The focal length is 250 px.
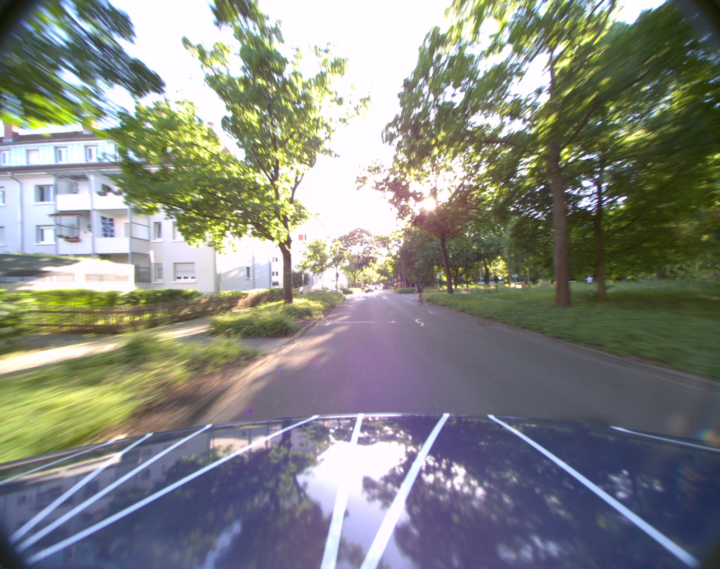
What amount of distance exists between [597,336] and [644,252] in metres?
10.4

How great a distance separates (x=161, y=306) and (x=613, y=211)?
71.7 feet

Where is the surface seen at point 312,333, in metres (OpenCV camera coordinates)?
(-1.79, 1.69, 9.22)

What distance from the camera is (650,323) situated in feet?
19.0

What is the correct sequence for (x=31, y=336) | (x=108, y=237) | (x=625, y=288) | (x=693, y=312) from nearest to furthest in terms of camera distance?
(x=31, y=336) → (x=693, y=312) → (x=625, y=288) → (x=108, y=237)

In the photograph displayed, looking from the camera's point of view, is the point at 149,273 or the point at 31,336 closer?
the point at 31,336

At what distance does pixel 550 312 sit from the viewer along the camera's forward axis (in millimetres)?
8638

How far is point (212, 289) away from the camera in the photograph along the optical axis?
1853 cm

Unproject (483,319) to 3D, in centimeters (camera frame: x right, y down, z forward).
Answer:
(517, 133, 1068)

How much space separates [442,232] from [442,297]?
4584mm

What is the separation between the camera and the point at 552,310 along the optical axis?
342 inches

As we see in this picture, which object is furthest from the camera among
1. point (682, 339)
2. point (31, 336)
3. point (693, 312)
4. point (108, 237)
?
point (108, 237)

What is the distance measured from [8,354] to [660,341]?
14.0 meters

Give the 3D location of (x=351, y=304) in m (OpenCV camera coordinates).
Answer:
(-0.80, 1.43, 21.03)

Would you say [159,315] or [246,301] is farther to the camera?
[246,301]

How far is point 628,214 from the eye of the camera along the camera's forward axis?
37.9 feet

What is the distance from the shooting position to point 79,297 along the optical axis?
787cm

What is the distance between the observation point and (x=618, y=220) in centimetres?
1172

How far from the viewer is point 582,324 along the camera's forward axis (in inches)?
267

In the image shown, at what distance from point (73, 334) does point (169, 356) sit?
607 cm

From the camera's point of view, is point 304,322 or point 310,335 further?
point 304,322

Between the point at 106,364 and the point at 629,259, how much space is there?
76.4ft

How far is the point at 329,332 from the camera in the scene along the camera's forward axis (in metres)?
9.18
